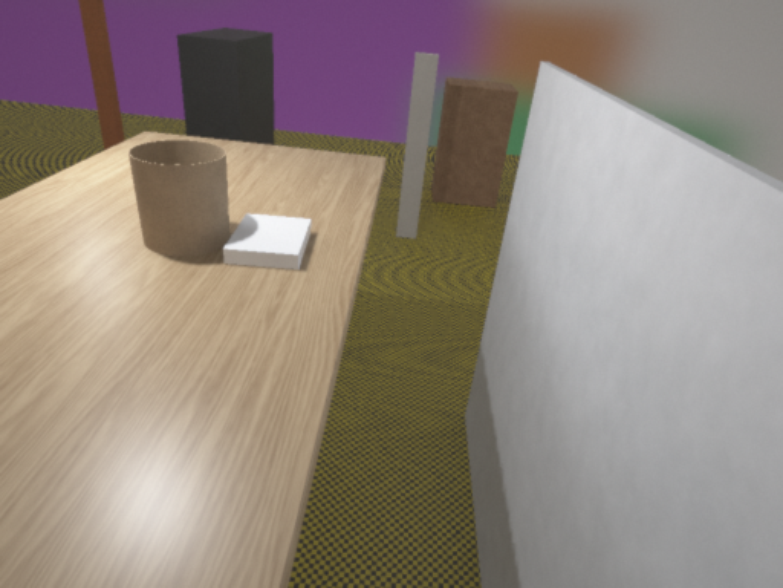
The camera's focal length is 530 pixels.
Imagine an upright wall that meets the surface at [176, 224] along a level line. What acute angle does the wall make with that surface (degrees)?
1
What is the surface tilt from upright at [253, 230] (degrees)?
90
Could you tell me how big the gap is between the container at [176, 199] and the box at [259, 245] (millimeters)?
14
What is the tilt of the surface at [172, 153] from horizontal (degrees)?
89
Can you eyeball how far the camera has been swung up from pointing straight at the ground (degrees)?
61
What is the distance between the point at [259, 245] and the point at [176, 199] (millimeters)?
134
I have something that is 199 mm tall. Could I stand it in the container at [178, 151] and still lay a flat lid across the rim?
No
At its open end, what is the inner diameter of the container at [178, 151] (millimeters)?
136
